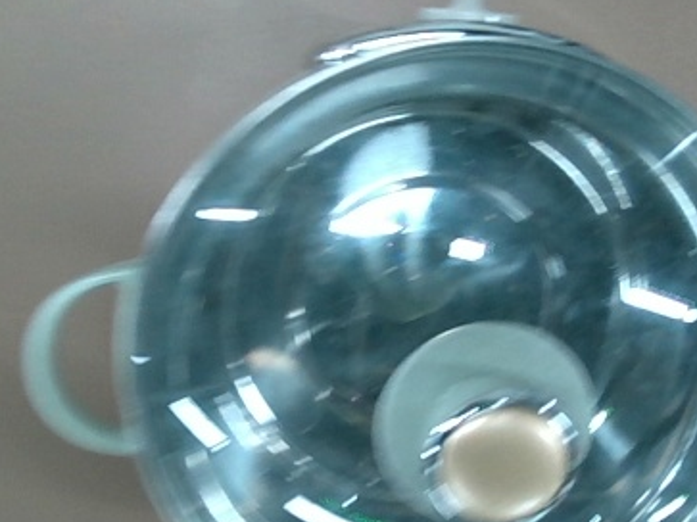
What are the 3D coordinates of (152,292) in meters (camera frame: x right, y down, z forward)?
(-0.067, 0.011, 0.262)

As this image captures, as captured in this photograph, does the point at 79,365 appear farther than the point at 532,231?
Yes

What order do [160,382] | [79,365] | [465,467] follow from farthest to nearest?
[79,365]
[160,382]
[465,467]

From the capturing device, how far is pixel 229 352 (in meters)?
0.30

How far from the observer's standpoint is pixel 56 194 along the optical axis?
38.1 cm

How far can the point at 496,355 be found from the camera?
22.3 centimetres

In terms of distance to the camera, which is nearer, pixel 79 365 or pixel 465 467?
pixel 465 467

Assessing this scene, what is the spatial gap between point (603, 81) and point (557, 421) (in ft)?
0.41

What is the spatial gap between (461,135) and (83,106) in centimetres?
19.2

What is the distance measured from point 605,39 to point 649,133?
0.397 ft

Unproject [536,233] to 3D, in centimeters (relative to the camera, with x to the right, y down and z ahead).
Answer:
(8.2, -1.2, 32.1)

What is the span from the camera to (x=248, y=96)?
375mm

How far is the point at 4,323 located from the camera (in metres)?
0.39

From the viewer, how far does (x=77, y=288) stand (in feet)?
0.88

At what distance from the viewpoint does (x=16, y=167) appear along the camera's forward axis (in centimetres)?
37.8

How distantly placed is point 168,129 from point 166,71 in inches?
1.06

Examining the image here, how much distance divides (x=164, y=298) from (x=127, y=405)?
4.2 cm

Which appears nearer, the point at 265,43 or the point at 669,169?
the point at 669,169

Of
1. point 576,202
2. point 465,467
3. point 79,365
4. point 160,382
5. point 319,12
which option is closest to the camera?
point 465,467

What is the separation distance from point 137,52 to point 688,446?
0.31 metres

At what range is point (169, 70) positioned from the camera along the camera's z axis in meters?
0.37

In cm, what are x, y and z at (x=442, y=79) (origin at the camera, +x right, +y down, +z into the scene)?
(3.2, -6.1, 25.5)

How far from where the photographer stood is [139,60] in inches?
14.58
